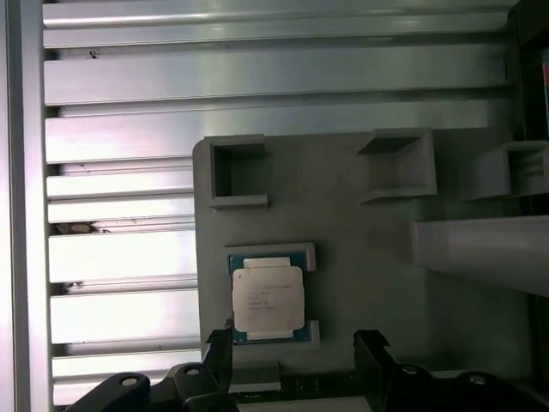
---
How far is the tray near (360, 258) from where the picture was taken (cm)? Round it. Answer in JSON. {"result_cm": 22}
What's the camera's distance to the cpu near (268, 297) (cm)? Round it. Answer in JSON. {"result_cm": 20}
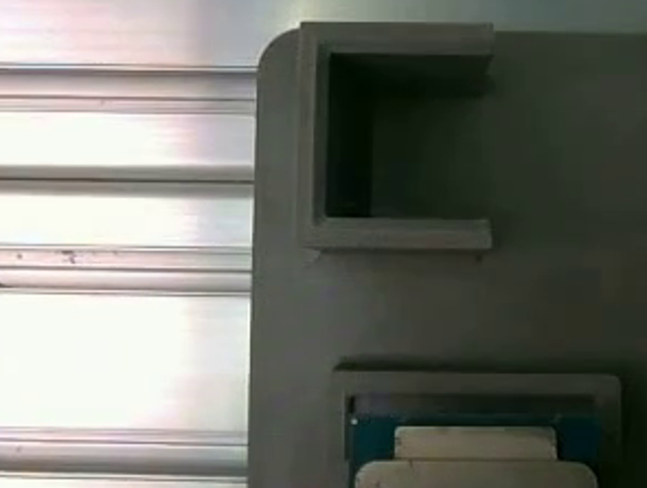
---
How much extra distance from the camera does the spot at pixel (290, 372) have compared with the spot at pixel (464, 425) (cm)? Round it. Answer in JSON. {"result_cm": 3}
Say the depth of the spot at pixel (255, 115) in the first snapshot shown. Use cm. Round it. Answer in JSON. {"result_cm": 23}
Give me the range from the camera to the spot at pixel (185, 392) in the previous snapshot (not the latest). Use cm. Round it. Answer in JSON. {"result_cm": 9}
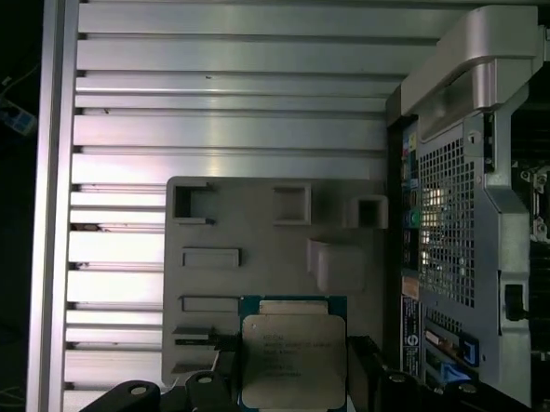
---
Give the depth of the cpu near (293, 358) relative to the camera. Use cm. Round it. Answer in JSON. {"result_cm": 15}
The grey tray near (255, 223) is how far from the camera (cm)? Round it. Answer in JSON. {"result_cm": 36}
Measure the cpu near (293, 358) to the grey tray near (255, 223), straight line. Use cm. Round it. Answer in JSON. {"result_cm": 22}
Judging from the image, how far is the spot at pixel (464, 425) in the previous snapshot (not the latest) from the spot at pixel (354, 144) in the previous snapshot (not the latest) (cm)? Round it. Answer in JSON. {"result_cm": 6}
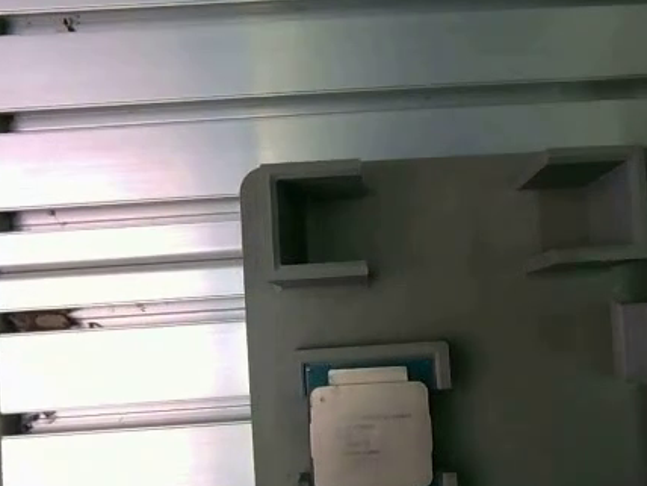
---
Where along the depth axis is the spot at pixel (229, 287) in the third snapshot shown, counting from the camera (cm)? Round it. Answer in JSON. {"result_cm": 36}
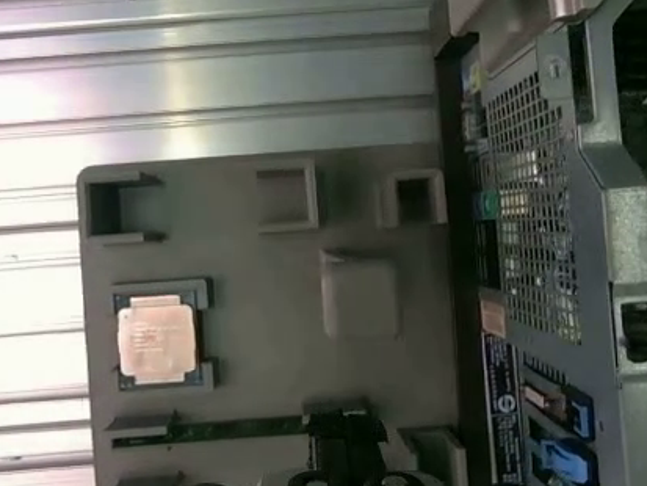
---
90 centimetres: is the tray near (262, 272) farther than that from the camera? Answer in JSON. {"result": false}
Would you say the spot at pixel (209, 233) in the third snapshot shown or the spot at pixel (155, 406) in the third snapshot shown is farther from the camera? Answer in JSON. {"result": "spot at pixel (209, 233) in the third snapshot shown"}
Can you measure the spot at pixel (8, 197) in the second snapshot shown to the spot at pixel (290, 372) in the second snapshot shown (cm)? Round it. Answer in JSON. {"result_cm": 7}
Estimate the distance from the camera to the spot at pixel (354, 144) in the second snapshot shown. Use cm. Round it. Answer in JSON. {"result_cm": 17}
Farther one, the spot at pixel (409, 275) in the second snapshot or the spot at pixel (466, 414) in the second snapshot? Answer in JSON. {"result": "spot at pixel (409, 275) in the second snapshot"}
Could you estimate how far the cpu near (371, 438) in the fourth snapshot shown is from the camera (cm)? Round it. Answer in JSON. {"result_cm": 21}
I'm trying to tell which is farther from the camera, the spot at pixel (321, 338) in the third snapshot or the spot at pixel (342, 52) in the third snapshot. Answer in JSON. {"result": "spot at pixel (342, 52) in the third snapshot"}
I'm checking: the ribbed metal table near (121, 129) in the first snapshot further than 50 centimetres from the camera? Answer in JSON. {"result": false}
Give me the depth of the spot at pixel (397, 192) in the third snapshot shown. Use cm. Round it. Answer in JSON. {"result_cm": 35}
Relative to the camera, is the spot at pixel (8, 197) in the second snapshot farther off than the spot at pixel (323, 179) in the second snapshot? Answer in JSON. {"result": true}
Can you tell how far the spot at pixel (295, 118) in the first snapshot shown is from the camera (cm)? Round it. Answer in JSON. {"result_cm": 23}
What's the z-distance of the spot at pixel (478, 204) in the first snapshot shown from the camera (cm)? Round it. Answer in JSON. {"result_cm": 23}
